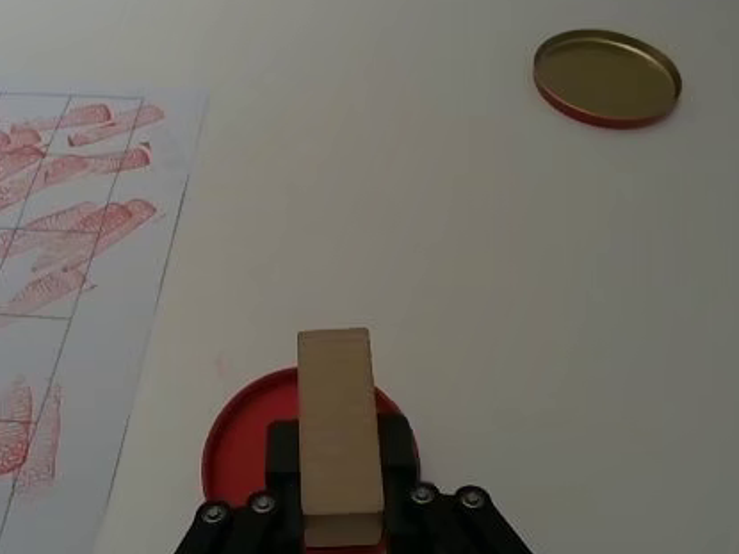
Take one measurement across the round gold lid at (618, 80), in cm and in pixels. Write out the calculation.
Real size ≈ 6.7 cm
Opposite edges: (533, 66), (681, 91)
Size in the image = √((681 − 533)² + (91 − 66)²) = 150 px
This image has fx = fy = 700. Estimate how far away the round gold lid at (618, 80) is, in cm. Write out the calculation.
Depth = focal length × real size / size in the image = 700 × 6.7 / 150 = 31.3 cm
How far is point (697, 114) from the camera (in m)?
0.315
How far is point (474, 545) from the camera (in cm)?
14.0
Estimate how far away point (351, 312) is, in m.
0.252
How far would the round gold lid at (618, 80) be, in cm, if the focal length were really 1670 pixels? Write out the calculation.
Depth = focal length × real size / size in the image = 1670 × 6.7 / 150 = 74.6 cm
